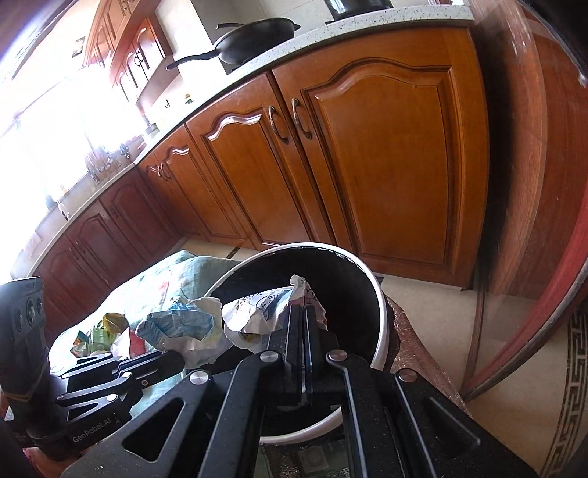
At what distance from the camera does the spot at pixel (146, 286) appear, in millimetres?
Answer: 366
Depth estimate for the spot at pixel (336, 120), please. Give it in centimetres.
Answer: 43.4
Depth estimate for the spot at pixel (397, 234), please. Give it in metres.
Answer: 0.579
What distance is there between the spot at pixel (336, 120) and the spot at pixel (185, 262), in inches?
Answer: 16.7
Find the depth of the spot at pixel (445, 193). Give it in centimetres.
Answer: 41.8
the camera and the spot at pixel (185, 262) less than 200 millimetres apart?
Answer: No
